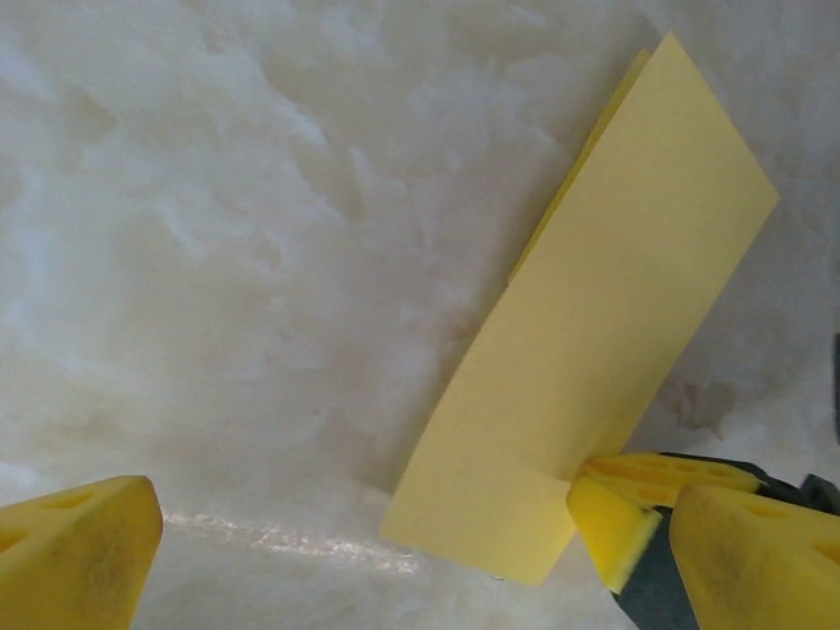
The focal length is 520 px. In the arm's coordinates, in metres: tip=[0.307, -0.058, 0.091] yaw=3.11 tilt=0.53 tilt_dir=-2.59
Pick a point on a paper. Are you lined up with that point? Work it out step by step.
Paper: pixel (589, 328)
Spot straight below the gripper: (306, 387)
Offset right in the picture ≈ 0.109 m
Offset up in the picture ≈ 0.012 m
Picture right, in the arm's axes = (cos(yaw), sin(yaw)) = (cos(3.11), sin(3.11)) = (-1.000, 0.032)
Picture up, in the arm's axes = (-sin(yaw), cos(yaw)) = (-0.032, -1.000)
Move = offset right × picture right + offset up × picture up = 0.109 × (-1.000, 0.032) + 0.012 × (-0.032, -1.000) = (-0.109, -0.009) m
Goal = tip + move = (0.307, -0.058) + (-0.109, -0.009) = (0.198, -0.067) m
Length of the move = √((-0.109)² + (-0.009)²) = 0.109 m
Lined up (within 0.02 m)? 0.109 ≥ 0.02, so no
